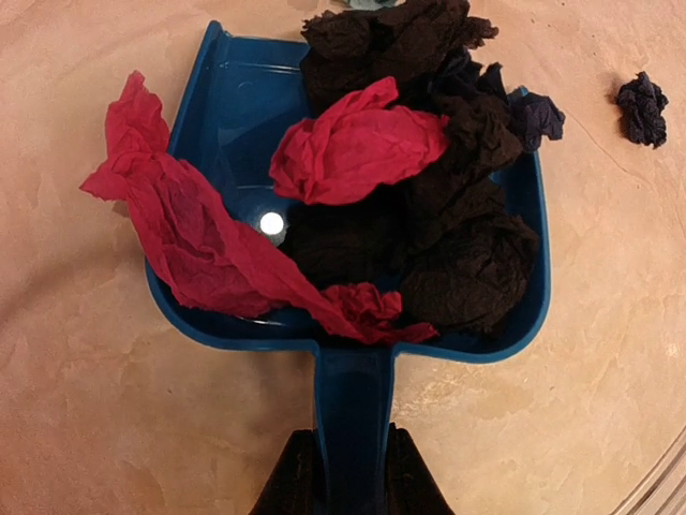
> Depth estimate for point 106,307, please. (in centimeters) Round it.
11 cm.
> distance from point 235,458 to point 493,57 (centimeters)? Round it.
19 cm.
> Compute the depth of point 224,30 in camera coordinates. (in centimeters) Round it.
12 cm.
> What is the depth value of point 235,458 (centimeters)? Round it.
11 cm.
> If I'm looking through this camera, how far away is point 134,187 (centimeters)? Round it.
8 cm.
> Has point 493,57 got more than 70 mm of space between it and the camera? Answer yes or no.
Yes.
